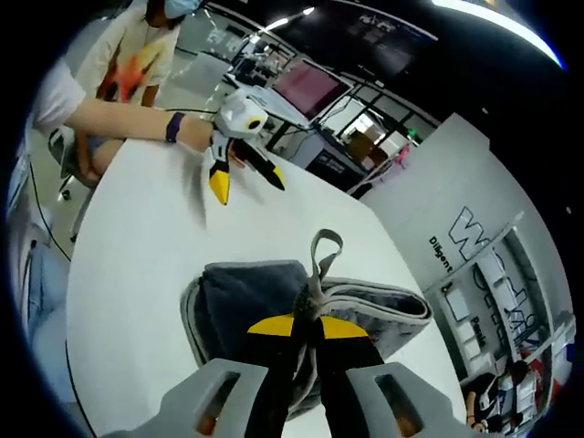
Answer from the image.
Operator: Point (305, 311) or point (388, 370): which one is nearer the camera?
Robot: Point (388, 370).
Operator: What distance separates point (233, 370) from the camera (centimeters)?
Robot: 5.6 centimetres.
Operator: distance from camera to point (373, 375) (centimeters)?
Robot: 5.4 centimetres.
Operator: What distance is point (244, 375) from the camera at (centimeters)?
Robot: 5.4 centimetres.
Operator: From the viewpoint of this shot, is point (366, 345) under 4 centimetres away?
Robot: No.
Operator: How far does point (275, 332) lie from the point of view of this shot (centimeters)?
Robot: 8.7 centimetres.
